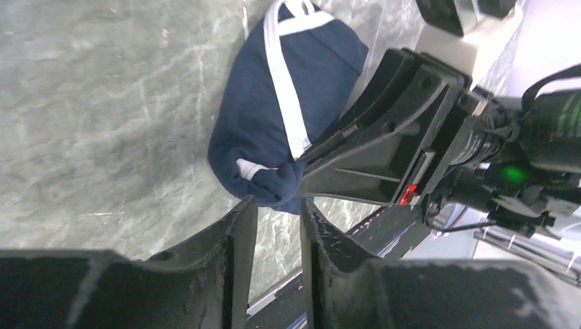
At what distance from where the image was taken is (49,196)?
5.26 inches

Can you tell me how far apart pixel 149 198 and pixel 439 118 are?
7.09 inches

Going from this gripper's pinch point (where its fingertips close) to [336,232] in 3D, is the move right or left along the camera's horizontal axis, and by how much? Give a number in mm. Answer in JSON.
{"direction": "right", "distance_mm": 22}

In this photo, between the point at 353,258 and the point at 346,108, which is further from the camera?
the point at 346,108

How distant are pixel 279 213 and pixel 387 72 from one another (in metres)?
0.13

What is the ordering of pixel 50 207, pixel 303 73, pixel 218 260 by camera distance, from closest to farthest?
pixel 218 260 < pixel 50 207 < pixel 303 73

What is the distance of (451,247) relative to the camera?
24.85 inches

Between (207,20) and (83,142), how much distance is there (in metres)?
0.09

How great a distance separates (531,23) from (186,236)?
708 millimetres

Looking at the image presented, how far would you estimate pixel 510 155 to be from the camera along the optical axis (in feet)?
0.79

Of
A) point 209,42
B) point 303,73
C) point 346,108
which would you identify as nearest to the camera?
point 209,42

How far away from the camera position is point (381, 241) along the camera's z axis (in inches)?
15.24

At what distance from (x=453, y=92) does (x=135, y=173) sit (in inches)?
7.39

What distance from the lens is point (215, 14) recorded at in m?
0.16

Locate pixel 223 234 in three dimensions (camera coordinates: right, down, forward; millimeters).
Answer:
(-21, 21, 92)

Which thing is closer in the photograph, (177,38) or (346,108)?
(177,38)

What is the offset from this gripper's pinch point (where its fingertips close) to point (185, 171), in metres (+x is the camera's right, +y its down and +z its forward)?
(-0.056, -0.014, 0.026)

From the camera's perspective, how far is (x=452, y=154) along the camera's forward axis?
0.20 m

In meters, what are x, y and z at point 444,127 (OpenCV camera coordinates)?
(0.102, -0.026, 0.194)

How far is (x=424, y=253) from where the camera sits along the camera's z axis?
51.7cm

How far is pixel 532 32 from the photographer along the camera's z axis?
0.56m

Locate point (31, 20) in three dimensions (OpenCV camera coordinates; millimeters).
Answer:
(-100, -56, 113)

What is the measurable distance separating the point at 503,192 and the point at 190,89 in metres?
0.28

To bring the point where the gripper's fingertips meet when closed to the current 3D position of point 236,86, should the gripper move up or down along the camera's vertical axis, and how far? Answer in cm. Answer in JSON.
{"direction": "up", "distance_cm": 6.4}

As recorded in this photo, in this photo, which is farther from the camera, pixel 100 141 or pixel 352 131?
pixel 352 131

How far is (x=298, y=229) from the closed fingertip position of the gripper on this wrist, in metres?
0.12

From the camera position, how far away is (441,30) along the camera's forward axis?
19.4cm
